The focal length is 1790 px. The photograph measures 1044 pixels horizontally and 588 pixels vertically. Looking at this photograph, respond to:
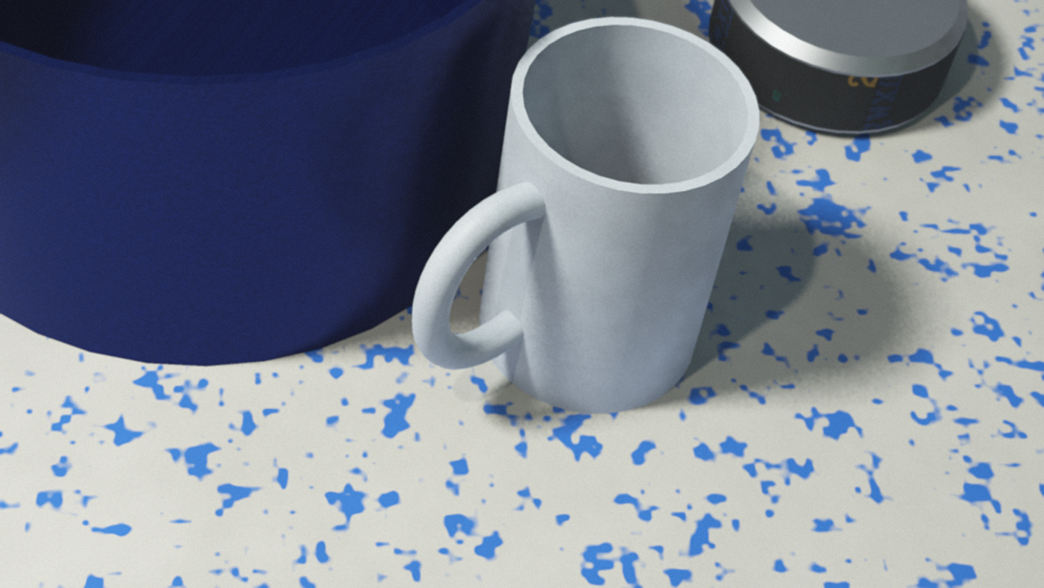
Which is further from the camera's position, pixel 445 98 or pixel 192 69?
pixel 192 69

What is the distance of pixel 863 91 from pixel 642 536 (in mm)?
181

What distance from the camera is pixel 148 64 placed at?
0.59 metres

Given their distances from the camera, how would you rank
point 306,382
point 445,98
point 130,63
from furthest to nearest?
point 130,63
point 306,382
point 445,98

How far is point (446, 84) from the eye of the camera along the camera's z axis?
18.59 inches

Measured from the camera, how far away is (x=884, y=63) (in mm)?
586

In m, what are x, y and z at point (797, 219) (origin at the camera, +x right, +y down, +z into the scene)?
(0.090, -0.024, 0.583)

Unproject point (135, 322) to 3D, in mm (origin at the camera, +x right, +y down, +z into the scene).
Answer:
(-109, 8, 503)

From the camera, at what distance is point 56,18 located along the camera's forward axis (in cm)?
60.0

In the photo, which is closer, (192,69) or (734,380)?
(734,380)

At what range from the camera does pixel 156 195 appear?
46.1 centimetres

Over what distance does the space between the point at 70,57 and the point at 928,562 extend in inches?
12.43

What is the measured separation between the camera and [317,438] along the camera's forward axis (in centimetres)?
50.7

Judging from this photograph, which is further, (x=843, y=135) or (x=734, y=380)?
(x=843, y=135)

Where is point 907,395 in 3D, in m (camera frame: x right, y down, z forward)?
(0.117, 0.031, 0.541)

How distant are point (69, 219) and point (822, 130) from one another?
260 mm

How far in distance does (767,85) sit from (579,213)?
6.40 inches

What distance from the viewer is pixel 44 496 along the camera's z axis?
0.49m

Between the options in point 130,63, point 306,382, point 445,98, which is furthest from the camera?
point 130,63

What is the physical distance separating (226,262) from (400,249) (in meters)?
0.06

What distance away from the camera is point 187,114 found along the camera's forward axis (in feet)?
1.44

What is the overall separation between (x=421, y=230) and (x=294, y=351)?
5.2 cm

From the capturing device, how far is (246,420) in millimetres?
509
